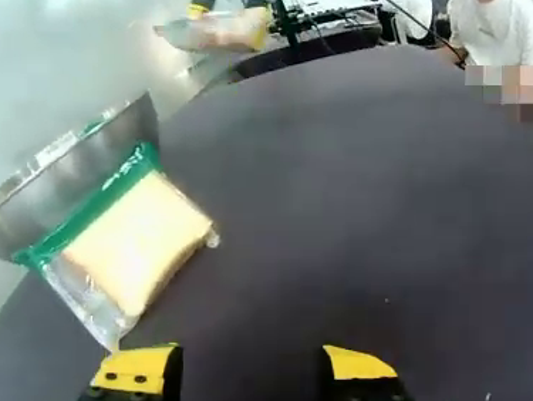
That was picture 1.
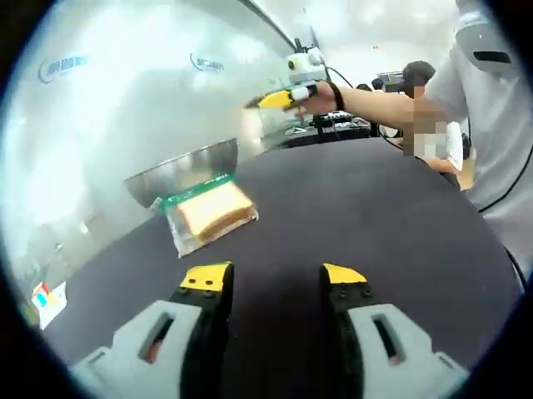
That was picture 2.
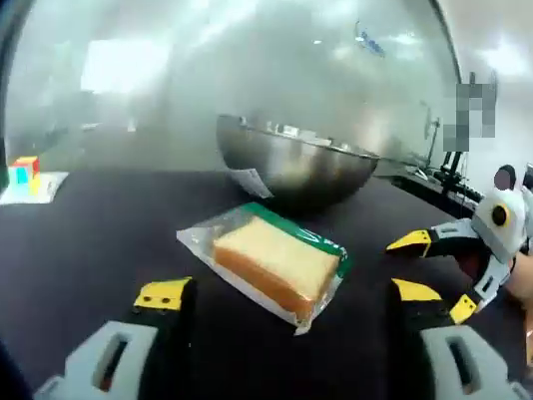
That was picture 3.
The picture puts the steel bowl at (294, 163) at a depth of 23 centimeters.
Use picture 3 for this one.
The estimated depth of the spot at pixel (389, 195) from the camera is 61 centimeters.
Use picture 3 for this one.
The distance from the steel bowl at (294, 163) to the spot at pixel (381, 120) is 70 centimeters.
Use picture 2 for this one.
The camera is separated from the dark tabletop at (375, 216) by 20 centimeters.
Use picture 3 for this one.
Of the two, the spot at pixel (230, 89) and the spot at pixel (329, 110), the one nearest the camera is the spot at pixel (230, 89).
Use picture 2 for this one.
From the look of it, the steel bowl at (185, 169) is 24 centimeters from the camera.
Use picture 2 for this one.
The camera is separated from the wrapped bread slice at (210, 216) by 23 centimeters.
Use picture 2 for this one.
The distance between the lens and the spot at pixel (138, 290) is 16 centimeters.
